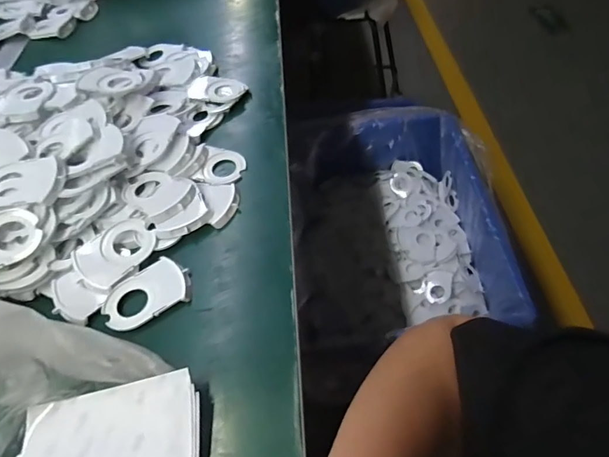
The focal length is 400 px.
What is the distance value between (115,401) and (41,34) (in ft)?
2.21

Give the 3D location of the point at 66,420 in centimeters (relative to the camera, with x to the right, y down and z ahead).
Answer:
(-18.8, 15.4, 36.7)

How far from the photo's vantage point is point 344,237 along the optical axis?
0.91 metres

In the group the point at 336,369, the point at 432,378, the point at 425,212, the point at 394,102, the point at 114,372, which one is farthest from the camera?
the point at 394,102

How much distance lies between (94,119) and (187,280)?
23.6cm

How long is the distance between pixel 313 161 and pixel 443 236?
1.108ft

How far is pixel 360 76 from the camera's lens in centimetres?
140.3

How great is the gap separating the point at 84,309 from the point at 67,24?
564 millimetres

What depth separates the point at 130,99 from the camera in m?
0.55

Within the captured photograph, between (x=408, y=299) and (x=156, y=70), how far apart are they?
609 millimetres

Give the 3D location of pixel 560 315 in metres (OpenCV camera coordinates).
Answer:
(0.766, 0.258, 1.121)

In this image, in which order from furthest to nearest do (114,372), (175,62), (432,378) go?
1. (175,62)
2. (114,372)
3. (432,378)

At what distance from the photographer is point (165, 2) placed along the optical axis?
92.5 cm

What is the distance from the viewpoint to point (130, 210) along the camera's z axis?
475 millimetres

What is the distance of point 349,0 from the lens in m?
1.27

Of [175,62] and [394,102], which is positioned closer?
[175,62]

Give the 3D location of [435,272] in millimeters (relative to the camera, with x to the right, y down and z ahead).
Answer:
(284, 92, 830)

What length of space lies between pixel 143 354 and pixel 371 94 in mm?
1276

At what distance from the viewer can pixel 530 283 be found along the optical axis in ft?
4.00

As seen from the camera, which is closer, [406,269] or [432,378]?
[432,378]

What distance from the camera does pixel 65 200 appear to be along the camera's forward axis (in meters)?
0.47

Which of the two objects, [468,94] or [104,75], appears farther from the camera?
[468,94]

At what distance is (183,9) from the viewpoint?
3.097 feet
